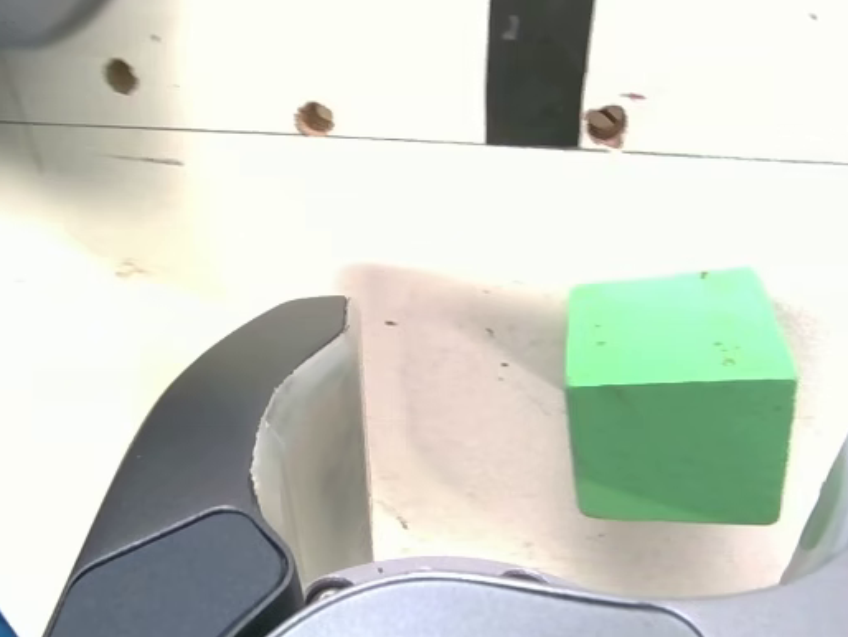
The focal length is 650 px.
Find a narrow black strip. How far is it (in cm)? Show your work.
Location: (543, 51)
Endpoints: (486, 53), (587, 58)
Span in the image = √((587 − 486)² + (58 − 53)²) = 101 px
Real span ≈ 2.0 cm
Depth = focal length × real span ÷ span in the image = 650 × 2.0 ÷ 101 = 12.9 cm
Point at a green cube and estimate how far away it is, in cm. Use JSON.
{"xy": [680, 390], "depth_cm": 12.2}
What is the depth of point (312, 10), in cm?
13.7
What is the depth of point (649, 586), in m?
0.215
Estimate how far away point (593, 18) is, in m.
0.123
